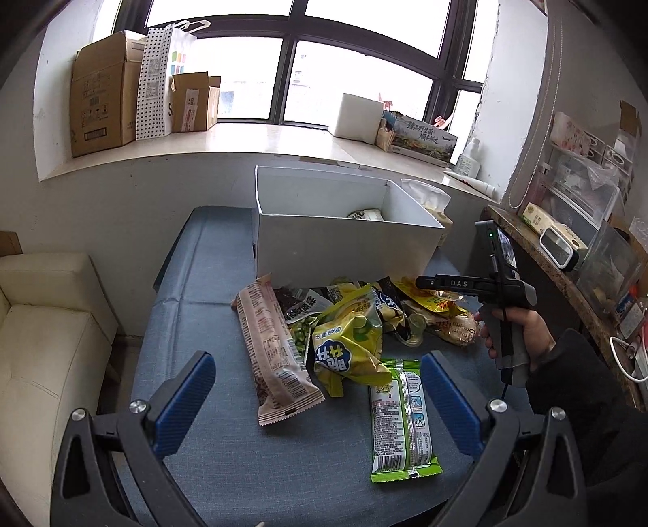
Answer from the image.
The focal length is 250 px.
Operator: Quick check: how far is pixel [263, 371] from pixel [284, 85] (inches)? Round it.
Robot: 41
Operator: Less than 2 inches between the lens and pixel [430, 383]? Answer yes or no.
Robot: No
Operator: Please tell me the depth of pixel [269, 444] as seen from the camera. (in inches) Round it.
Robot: 8
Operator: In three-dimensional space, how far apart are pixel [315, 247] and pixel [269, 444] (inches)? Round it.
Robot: 9
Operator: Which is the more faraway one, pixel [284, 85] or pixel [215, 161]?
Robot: pixel [284, 85]
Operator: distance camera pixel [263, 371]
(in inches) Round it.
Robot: 9
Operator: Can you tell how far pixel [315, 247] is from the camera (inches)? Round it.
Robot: 13
